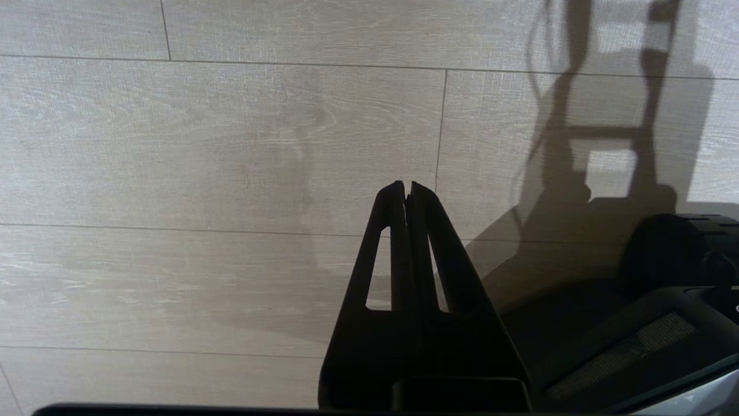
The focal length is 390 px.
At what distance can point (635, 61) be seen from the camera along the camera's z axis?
0.39 meters

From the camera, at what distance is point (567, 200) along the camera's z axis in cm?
44.7

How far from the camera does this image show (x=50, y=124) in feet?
1.41

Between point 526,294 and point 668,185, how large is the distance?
205 millimetres

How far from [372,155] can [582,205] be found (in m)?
0.25

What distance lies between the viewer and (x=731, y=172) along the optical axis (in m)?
0.43

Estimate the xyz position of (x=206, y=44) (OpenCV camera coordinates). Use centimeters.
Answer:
(-16.6, -16.6, 39.2)

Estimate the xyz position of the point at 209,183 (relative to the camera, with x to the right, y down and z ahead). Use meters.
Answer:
(-0.186, -0.029, 0.451)

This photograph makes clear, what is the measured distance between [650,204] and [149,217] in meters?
0.60

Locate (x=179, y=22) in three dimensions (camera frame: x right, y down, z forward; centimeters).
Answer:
(-18.9, -18.5, 38.5)

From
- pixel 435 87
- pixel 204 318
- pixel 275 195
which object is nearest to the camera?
pixel 435 87

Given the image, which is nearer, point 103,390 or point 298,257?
point 298,257

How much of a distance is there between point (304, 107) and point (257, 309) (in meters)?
0.28

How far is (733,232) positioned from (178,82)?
0.57 metres

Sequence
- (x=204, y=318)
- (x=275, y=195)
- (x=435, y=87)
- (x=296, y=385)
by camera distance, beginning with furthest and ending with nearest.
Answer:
(x=296, y=385)
(x=204, y=318)
(x=275, y=195)
(x=435, y=87)

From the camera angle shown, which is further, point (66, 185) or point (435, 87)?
point (66, 185)

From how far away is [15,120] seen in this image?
42.9 cm

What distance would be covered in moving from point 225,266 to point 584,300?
17.63 inches

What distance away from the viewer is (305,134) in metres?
0.43

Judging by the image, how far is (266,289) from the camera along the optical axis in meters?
0.51

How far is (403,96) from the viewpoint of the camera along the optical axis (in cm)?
40.8

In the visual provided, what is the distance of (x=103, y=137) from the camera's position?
43.4 centimetres

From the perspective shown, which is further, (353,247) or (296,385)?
(296,385)
